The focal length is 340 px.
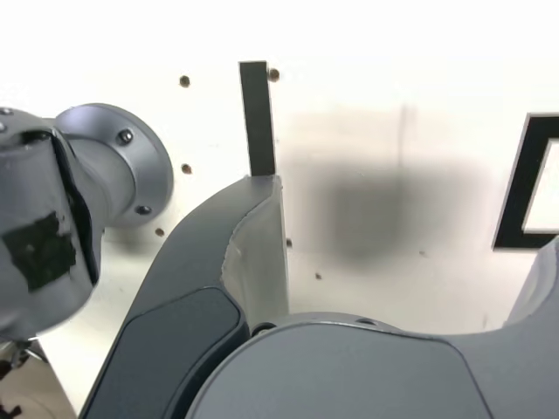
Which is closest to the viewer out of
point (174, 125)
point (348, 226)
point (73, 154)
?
point (73, 154)

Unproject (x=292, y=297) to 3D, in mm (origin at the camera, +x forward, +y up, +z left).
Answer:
(318, -81, -14)

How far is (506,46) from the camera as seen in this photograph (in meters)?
0.206

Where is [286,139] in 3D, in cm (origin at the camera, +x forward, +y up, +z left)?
(25.1, 5.2, -0.7)

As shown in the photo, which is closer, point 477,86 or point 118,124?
point 477,86

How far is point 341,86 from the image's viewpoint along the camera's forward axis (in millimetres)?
229

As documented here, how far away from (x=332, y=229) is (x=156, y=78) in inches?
6.91

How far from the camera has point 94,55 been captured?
0.241 m

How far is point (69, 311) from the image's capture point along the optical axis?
0.202 metres

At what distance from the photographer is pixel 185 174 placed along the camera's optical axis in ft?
0.900

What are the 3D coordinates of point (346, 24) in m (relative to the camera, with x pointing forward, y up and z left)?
(0.212, 0.117, -0.043)

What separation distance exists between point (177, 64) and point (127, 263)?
0.634ft

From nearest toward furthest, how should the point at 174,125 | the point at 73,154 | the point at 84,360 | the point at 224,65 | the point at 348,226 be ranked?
the point at 73,154 < the point at 224,65 < the point at 174,125 < the point at 348,226 < the point at 84,360

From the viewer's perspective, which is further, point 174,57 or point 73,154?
point 174,57

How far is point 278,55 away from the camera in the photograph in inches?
8.88

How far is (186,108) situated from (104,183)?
3.09 inches

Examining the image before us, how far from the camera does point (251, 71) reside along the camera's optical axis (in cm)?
23.2

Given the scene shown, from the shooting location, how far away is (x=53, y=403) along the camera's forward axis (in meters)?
1.382

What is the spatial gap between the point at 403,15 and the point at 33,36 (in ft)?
0.828

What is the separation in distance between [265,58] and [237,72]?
2.2 centimetres

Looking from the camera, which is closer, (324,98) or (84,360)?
(324,98)

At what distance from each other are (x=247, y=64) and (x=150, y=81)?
73 mm

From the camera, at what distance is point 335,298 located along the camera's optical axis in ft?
1.026
